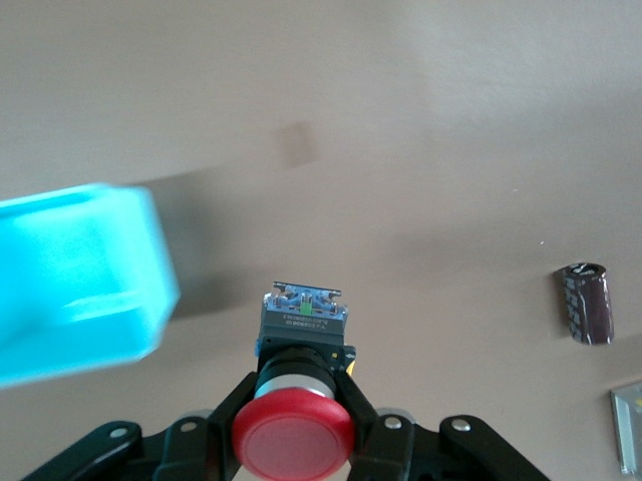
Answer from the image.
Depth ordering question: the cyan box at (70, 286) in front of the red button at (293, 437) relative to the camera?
no

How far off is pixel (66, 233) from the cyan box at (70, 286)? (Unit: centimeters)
approximately 4.2 cm

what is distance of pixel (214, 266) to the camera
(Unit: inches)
approximately 11.9 in

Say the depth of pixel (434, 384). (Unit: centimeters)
approximately 34.2 cm

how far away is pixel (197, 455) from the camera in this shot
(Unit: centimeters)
approximately 9.4 cm

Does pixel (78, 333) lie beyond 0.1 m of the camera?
yes

